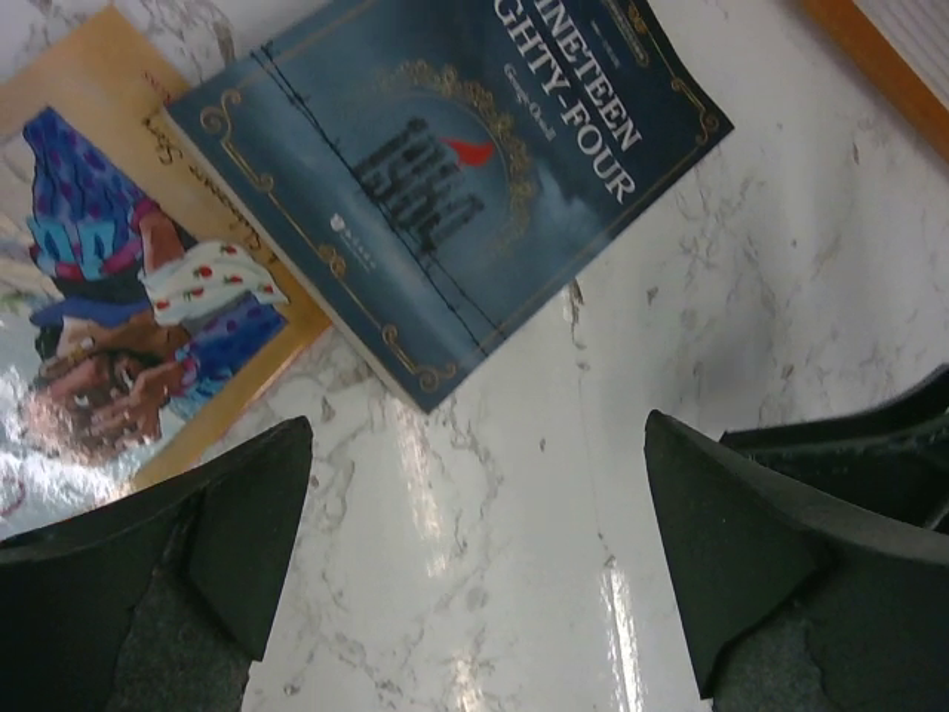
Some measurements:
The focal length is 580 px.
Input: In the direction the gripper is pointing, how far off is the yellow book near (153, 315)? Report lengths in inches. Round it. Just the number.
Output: 3
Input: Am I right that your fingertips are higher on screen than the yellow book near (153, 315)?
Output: no
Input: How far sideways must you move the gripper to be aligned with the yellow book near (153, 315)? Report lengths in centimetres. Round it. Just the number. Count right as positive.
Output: -12
